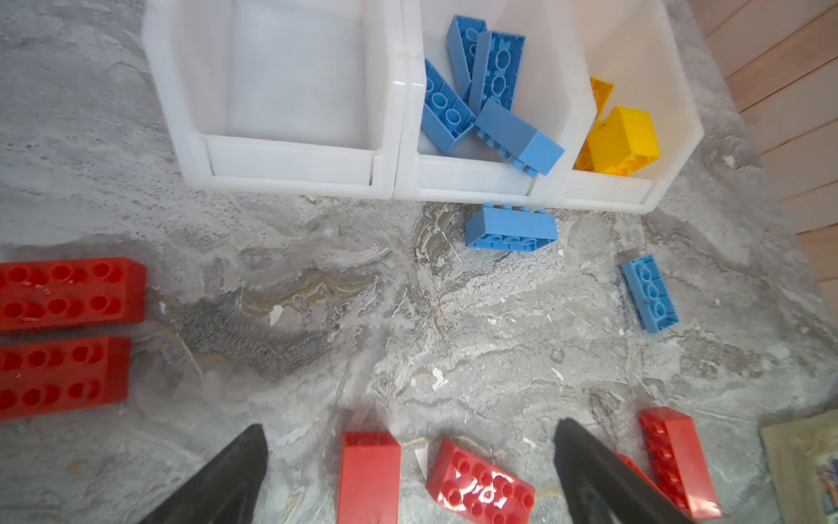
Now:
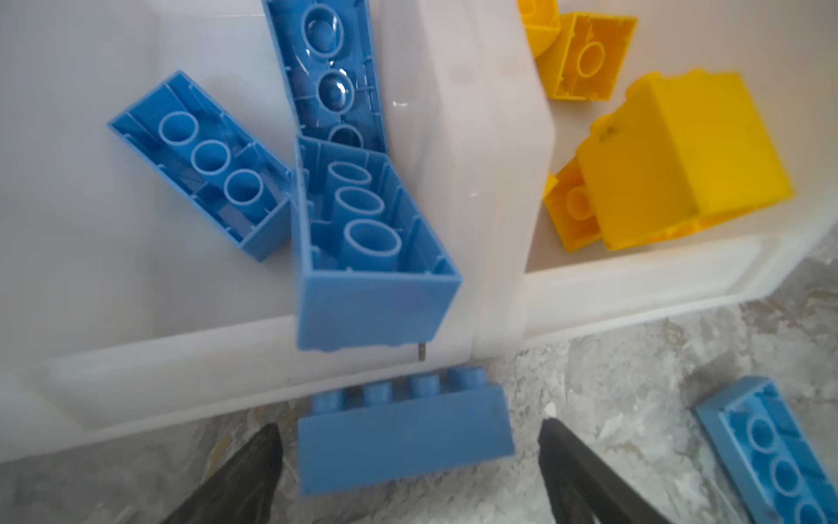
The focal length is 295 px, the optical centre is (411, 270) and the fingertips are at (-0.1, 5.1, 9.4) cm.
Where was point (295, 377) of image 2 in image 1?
[484, 188]
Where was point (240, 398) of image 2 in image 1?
[462, 191]
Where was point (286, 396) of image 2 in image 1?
[477, 197]
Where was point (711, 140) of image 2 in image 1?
[637, 131]
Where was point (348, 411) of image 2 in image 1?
[499, 208]
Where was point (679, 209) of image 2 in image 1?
[625, 152]
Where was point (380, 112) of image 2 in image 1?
[512, 98]
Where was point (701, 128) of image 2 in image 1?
[634, 127]
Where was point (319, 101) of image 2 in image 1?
[492, 87]
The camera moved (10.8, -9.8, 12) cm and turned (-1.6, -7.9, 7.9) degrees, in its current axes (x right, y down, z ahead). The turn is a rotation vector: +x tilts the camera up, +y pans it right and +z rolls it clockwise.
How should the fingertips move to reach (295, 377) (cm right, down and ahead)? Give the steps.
Match in image 1: (484, 188)
Lens distortion: small
Without the rotation = (484, 188) rotated by (1.6, 7.9, -7.9) degrees = (516, 163)
Disparity in x = 516 - 295 = 221 px
Pixels from centre = 516 - 411 = 105 px
Depth = (focal length × move right - pixels from centre × move ahead) / disparity = (295 × 10.8 - 105 × 12) / 221 = (3186 - 1260) / 221 = 1926 / 221 = 8.7 cm
Right of the camera ≈ -3.4 cm
Down from the camera ≈ 3.0 cm
Offset = (right, down, depth) - fingertips = (-3.4, 3.0, 8.7) - (-0.1, 5.1, 9.4) = (-3.3, -2.1, -0.7) cm
Would closing now pinch that exact spot? no
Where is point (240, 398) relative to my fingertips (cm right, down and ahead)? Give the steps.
Match in image 1: (462, 191)
Lens distortion: small
Without the rotation = (462, 191) rotated by (1.6, 7.9, -7.9) degrees = (493, 170)
Disparity in x = 493 - 240 = 253 px
Pixels from centre = 493 - 411 = 82 px
Depth = (focal length × move right - pixels from centre × move ahead) / disparity = (295 × 10.8 - 82 × 12) / 253 = (3186 - 984) / 253 = 2202 / 253 = 8.7 cm
Right of the camera ≈ -5.1 cm
Down from the camera ≈ 3.6 cm
Offset = (right, down, depth) - fingertips = (-5.1, 3.6, 8.7) - (-0.1, 5.1, 9.4) = (-5.0, -1.5, -0.7) cm
Would closing now pinch that exact spot? maybe
